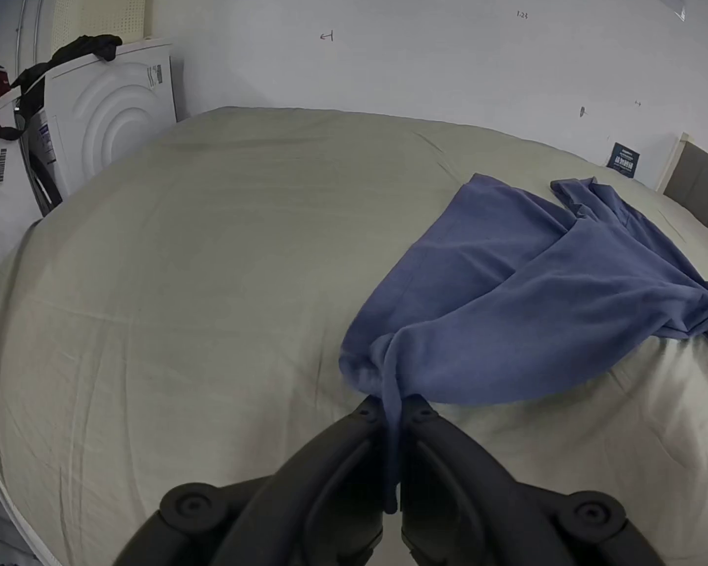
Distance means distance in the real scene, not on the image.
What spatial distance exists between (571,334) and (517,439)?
0.305ft

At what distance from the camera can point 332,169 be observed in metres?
0.395

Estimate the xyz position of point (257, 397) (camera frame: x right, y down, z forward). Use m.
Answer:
(-0.063, 0.072, 0.162)

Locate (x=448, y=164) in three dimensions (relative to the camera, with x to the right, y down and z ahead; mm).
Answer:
(161, -210, 442)

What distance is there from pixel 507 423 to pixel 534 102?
108.7 centimetres

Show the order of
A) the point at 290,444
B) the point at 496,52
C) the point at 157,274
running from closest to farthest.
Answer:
the point at 290,444 → the point at 157,274 → the point at 496,52

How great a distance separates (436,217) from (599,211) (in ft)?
0.929

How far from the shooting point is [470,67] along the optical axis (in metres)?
0.697

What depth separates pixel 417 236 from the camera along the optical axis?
0.913ft

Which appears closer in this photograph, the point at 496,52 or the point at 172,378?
the point at 172,378

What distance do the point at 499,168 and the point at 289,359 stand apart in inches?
20.35

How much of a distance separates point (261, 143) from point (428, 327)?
19.72 inches

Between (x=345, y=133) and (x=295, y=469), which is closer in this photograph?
(x=295, y=469)

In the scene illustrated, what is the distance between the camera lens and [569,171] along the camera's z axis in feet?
1.785

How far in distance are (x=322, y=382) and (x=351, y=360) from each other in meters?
0.024

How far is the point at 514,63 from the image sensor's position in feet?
2.115

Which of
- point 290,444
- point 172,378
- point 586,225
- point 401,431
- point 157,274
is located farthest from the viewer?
point 586,225

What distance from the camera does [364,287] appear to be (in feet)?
0.746

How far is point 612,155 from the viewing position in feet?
2.424

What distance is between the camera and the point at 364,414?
9.4cm

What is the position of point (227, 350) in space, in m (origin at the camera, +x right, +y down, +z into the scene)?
(-0.091, 0.047, 0.185)

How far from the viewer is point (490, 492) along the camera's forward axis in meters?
0.048

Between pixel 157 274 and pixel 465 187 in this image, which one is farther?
pixel 465 187
